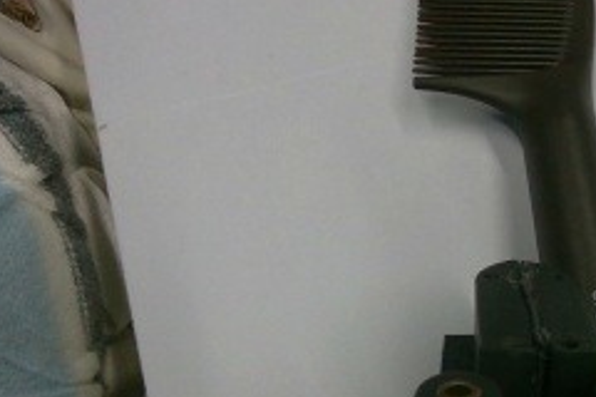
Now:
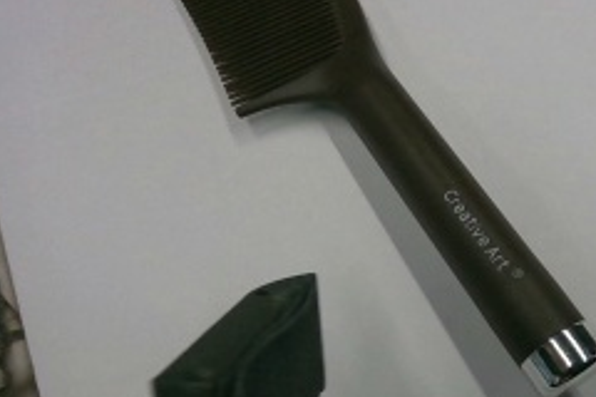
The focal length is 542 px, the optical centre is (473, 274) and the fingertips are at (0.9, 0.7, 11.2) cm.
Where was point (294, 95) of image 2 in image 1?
[482, 92]
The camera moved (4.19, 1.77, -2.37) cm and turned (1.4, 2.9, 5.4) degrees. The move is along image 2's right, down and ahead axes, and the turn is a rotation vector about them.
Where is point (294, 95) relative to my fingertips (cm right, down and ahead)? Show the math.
In image 1: (482, 92)
Lens distortion: small
With the camera's turn undone = (482, 92) rotated by (-1.4, -2.9, -5.4) degrees = (438, 108)
Shift in x = 438 - 294 = 144 px
Pixels from centre = 438 - 473 = -35 px
Depth = (focal length * move right - pixels from centre * move ahead) / shift = (542 * 4.19 - (-35) * (-2.37)) / 144 = (2270.98 - 82.95) / 144 = 2188.03 / 144 = 15.2 cm
Right of the camera = (x - centre x) * depth / focal length = (294 - 473) * 15.2 / 542 = -5.0 cm
Down from the camera = (y - centre y) * depth / focal length = (95 - 274) * 15.2 / 542 = -5.0 cm
Offset = (right, down, depth) - fingertips = (-5.0, -5.0, 15.2) - (0.9, 0.7, 11.2) = (-5.9, -5.7, 4.0) cm
Between the fingers? no
